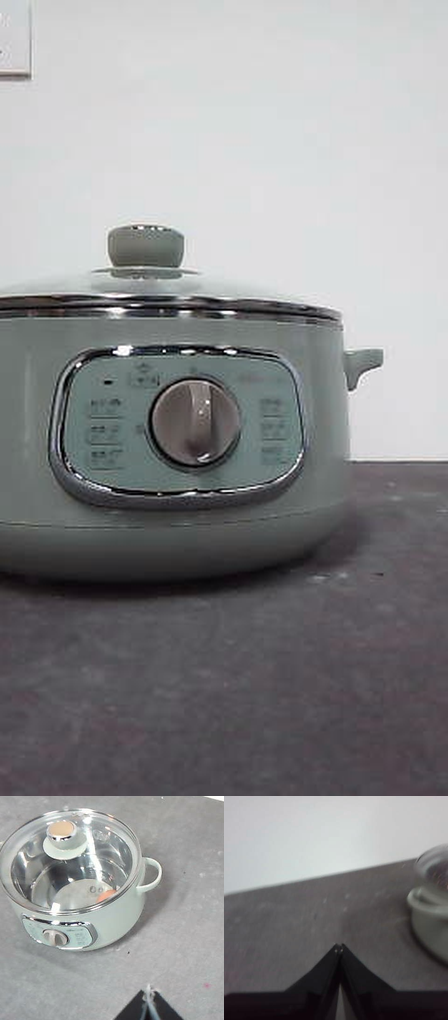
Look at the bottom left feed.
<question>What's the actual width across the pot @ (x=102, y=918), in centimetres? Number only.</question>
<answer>23.8</answer>
